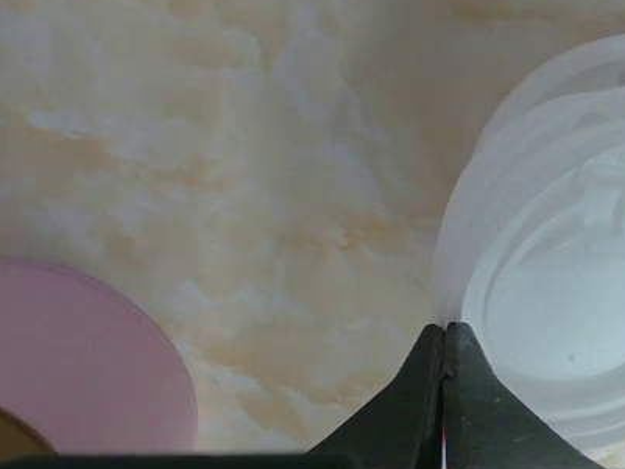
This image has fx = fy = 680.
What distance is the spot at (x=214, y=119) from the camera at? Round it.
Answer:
Roughly 21 cm.
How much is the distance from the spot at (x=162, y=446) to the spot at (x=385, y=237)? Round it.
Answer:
Straight line: 9 cm.
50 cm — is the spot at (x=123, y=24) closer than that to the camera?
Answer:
Yes
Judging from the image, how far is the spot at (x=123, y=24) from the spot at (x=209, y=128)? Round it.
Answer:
Best guess: 4 cm.
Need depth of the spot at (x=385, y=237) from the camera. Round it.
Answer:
Somewhere near 21 cm.
